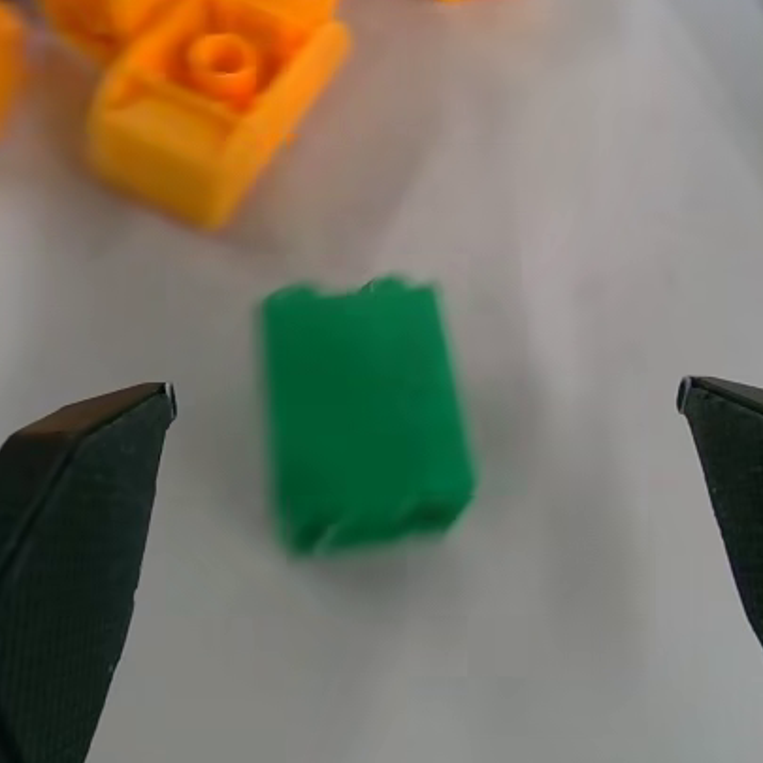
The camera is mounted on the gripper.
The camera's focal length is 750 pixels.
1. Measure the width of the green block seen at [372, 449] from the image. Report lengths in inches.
~1.2in
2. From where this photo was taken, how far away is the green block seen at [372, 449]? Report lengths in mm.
~118mm
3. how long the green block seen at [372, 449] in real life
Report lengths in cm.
~4.4cm
